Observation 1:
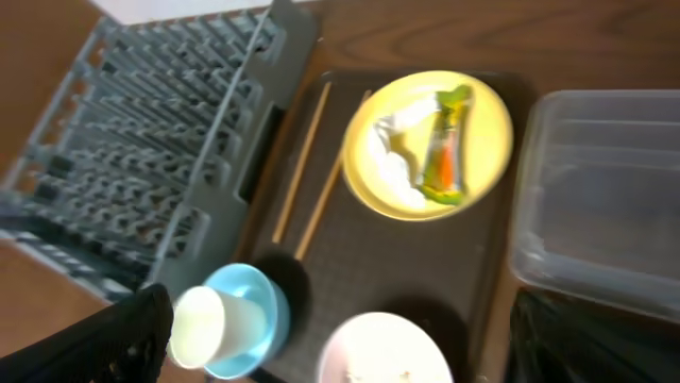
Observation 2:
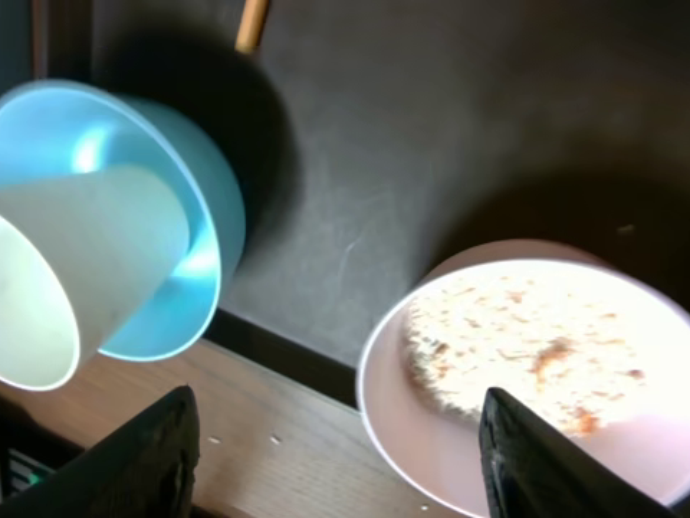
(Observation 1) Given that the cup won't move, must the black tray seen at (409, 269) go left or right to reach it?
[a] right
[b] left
b

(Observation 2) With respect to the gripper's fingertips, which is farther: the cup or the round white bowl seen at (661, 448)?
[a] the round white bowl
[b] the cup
a

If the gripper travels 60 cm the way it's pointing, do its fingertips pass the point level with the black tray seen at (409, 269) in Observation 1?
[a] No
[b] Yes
b

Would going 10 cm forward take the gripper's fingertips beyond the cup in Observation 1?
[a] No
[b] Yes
a

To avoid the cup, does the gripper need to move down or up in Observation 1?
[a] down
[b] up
b

